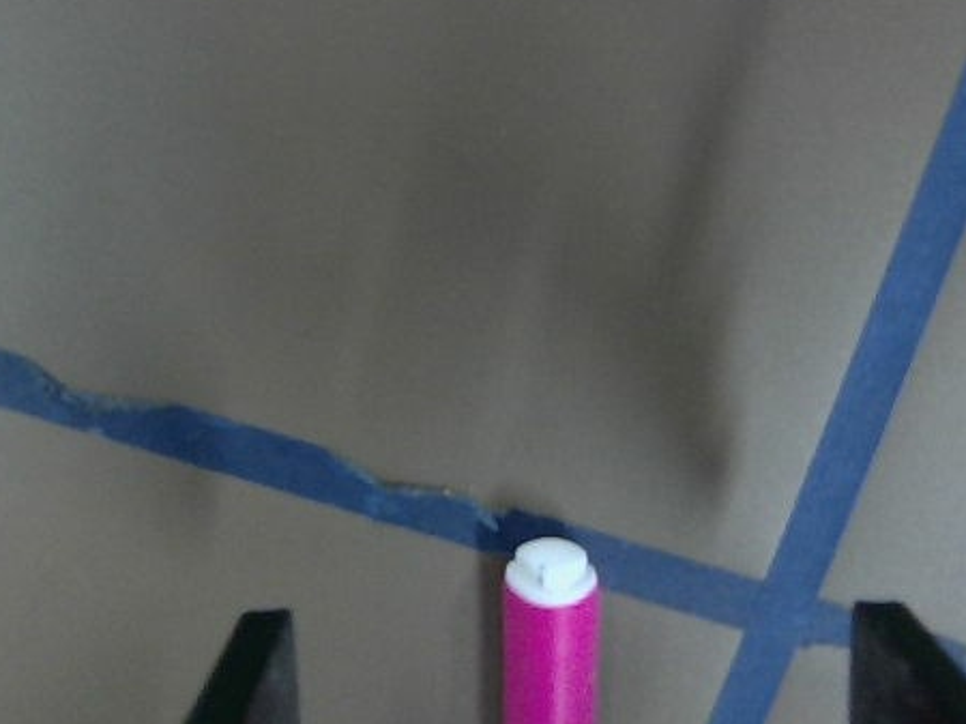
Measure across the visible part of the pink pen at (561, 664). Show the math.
Actual span: about 1.6 cm
Opposite edges: (503, 664), (599, 664)
Span in the image = 599 - 503 = 96 px
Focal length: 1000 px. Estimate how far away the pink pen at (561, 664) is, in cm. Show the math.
Depth = focal length * actual span / span in the image = 1000 * 1.6 / 96 = 16.7 cm
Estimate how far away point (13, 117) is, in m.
0.161
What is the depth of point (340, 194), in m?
0.163
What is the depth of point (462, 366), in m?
0.169
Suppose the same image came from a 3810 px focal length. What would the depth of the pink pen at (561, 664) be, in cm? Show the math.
Depth = focal length * actual span / span in the image = 3810 * 1.6 / 96 = 63.5 cm
